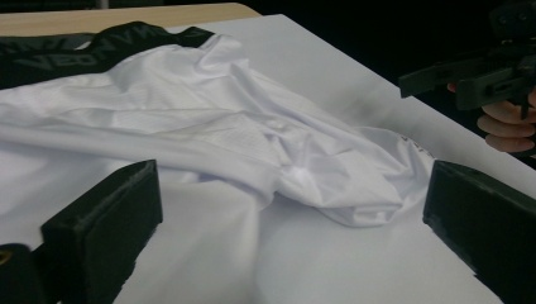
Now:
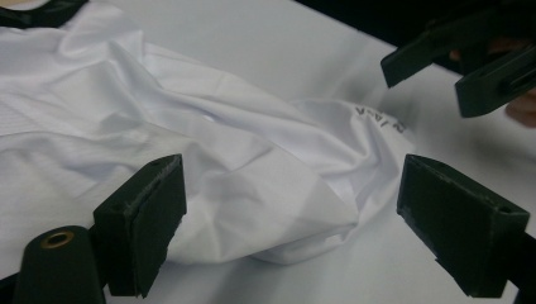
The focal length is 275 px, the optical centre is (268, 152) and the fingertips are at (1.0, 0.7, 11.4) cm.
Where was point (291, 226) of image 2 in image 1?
[365, 194]
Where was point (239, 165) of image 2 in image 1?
[333, 153]
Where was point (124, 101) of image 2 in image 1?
[250, 104]
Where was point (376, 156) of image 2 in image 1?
[413, 171]
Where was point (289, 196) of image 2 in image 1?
[364, 177]
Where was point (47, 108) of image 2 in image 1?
[204, 99]
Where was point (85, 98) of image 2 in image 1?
[221, 98]
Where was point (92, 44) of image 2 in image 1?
[220, 63]
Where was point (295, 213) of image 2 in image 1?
[368, 188]
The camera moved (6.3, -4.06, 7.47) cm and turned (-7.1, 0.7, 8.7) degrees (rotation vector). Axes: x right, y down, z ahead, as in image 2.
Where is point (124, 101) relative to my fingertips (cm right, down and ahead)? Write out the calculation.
Same point in image 1: (250, 104)
Lens distortion: small
Without the rotation = (250, 104) rotated by (7.1, -0.7, -8.7) degrees = (236, 72)
Disparity in x = 236 − 124 = 112 px
Pixels from centre = 236 − 268 = -32 px
Depth = (focal length × move right − pixels from centre × move ahead) / disparity = (275 × 6.3 − (-32) × 7.47) / 112 = (1732.5 − (-239.04)) / 112 = 1971.54 / 112 = 17.6 cm
Right of the camera = (x − centre x) × depth / focal length = (124 − 268) × 17.6 / 275 = -9.2 cm
Down from the camera = (y − centre y) × depth / focal length = (101 − 152) × 17.6 / 275 = -3.3 cm
From the fingertips = (right, down, depth) − fingertips = (-9.2, -3.3, 17.6) − (1.0, 0.7, 11.4) = (-10.2, -4.0, 6.2) cm
Between the fingers? no
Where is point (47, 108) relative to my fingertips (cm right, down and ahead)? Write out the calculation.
Same point in image 1: (204, 99)
Lens distortion: small
Without the rotation = (204, 99) rotated by (7.1, -0.7, -8.7) degrees = (188, 74)
Disparity in x = 188 − 47 = 141 px
Pixels from centre = 188 − 268 = -80 px
Depth = (focal length × move right − pixels from centre × move ahead) / disparity = (275 × 6.3 − (-80) × 7.47) / 141 = (1732.5 − (-597.6)) / 141 = 2330.1 / 141 = 16.5 cm
Right of the camera ≈ -13.4 cm
Down from the camera ≈ -2.7 cm
From the fingertips = (right, down, depth) − fingertips = (-13.4, -2.7, 16.5) − (1.0, 0.7, 11.4) = (-14.4, -3.4, 5.1) cm
Between the fingers? no
